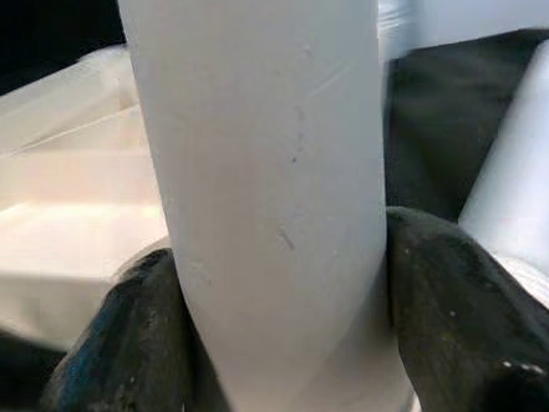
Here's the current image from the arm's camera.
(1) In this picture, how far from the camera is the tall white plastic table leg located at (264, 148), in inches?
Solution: 3 in
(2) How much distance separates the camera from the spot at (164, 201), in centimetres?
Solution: 8 cm
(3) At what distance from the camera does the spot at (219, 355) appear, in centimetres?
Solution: 8 cm
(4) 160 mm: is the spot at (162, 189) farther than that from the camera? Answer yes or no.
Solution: No
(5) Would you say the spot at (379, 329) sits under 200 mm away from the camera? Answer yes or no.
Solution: Yes
